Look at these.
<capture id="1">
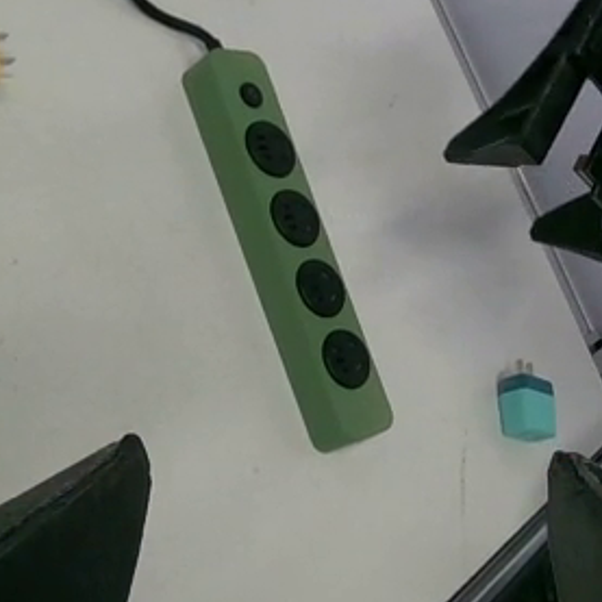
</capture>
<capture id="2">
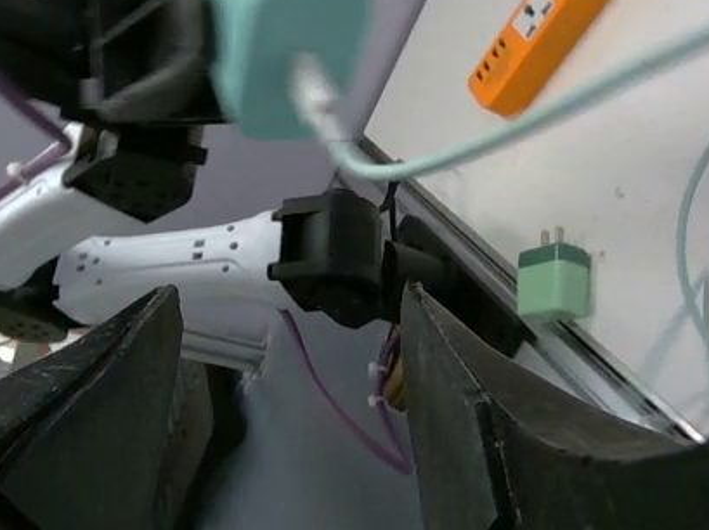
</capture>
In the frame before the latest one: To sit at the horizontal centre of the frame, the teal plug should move left.
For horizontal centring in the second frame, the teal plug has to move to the left.
